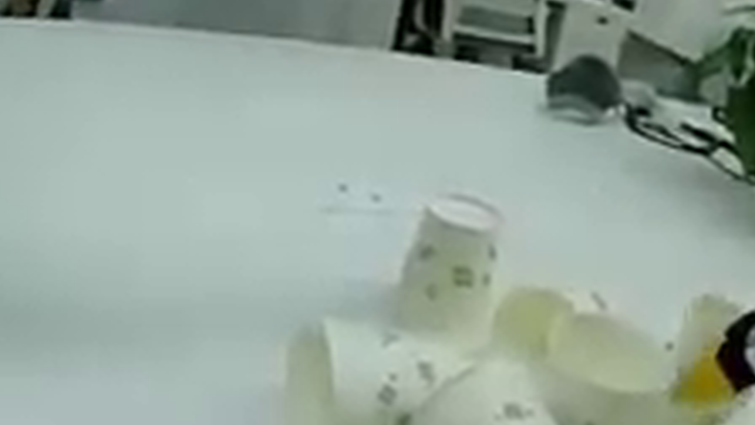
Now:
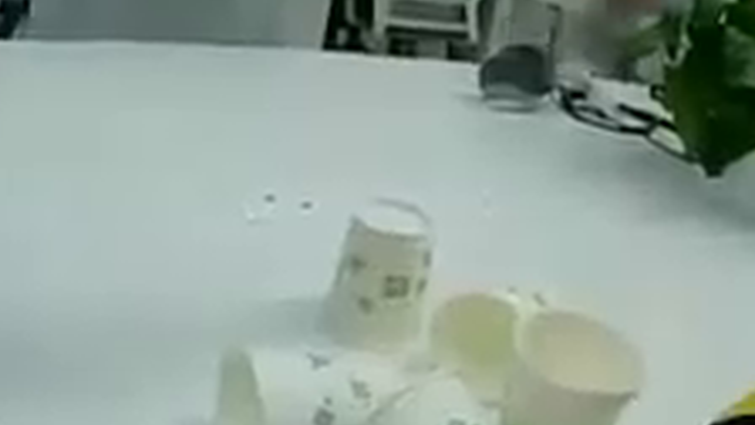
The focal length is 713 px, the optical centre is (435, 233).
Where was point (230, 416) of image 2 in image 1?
[297, 386]
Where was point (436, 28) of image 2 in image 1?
[503, 38]
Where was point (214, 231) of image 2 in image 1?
[284, 215]
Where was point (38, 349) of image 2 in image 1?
[109, 313]
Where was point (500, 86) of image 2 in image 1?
[566, 97]
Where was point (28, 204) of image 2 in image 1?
[103, 177]
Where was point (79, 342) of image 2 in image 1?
[149, 309]
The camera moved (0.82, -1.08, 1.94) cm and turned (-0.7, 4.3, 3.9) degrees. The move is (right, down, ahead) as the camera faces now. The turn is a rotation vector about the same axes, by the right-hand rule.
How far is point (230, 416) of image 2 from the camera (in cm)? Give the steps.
Match in image 1: (297, 386)
Lens distortion: too large to triangulate
Depth ≈ 37.4 cm
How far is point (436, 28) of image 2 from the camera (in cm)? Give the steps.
Match in image 1: (503, 38)
Lens distortion: small
Corrected for the turn = (503, 38) rotated by (0.7, -4.3, -3.9) degrees = (436, 27)
Shift in y = 27 - 28 = -1 px, too small to triangulate
Depth ≈ 305.3 cm
